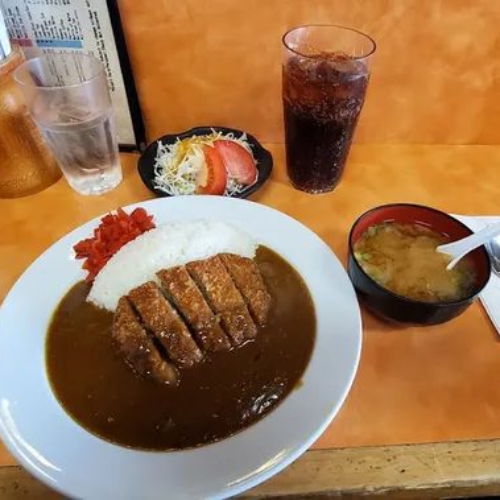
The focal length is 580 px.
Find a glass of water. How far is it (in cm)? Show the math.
Position in the image: (74, 116)
Edges: (48, 54), (104, 191)
Size in pixels = √((104 - 48)² + (191 - 54)²) = 148 px
Actual size ≈ 13.8 cm
Distance = focal length × actual size / size in pixels = 580 × 13.8 / 148 = 54.1 cm
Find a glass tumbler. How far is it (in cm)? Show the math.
Position in the image: (322, 100)
Edges: (312, 191), (330, 27)
Size in pixels = √((330 - 312)² + (191 - 27)²) = 165 px
Actual size ≈ 15.2 cm
Distance = focal length × actual size / size in pixels = 580 × 15.2 / 165 = 53.4 cm
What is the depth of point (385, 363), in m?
0.441
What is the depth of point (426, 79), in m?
0.586
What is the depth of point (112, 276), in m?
0.475
